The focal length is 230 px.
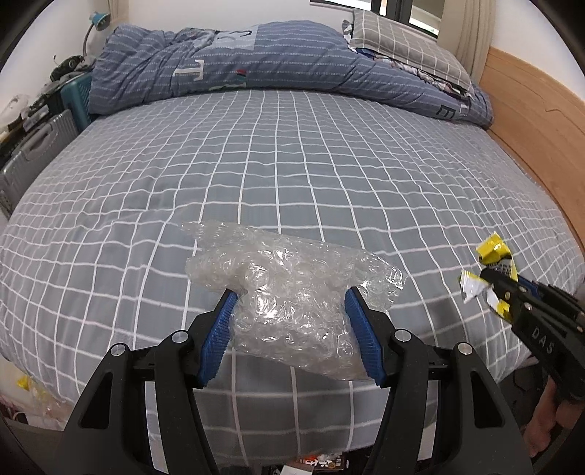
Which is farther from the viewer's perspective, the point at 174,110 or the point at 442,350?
the point at 174,110

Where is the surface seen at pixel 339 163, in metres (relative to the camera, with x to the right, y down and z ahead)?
(0.086, -0.134, 0.373)

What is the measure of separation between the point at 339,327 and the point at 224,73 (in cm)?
85.9

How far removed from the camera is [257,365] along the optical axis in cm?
16.3

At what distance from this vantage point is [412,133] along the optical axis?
551 millimetres

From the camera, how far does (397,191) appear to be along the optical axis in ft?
1.092

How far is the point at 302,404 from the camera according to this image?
14.6 cm

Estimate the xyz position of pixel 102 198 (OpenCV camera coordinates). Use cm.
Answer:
(-31.9, -7.1, 28.0)

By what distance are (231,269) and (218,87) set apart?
0.851 m

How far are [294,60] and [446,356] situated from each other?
2.826ft

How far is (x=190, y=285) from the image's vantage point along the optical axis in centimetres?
20.5

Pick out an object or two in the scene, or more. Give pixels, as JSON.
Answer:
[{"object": "floor clutter", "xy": [318, 460]}, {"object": "suitcase", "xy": [26, 161]}]

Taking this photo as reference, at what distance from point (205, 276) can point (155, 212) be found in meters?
0.220

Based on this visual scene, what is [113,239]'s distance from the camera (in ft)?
0.752

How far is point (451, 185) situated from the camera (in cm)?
37.4

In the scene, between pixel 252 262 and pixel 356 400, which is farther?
pixel 356 400

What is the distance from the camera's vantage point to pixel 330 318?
0.321 feet
